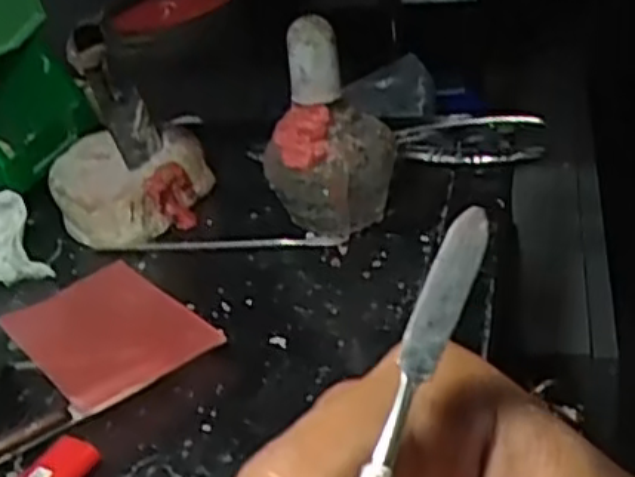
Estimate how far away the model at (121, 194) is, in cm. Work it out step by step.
Edges: (47, 181), (215, 181)
Real size ≈ 10.4 cm
Size in the image = 215 - 47 = 168 px
Focal length ≈ 900 px
Depth = focal length * real size / size in the image = 900 * 10.4 / 168 = 55.7 cm
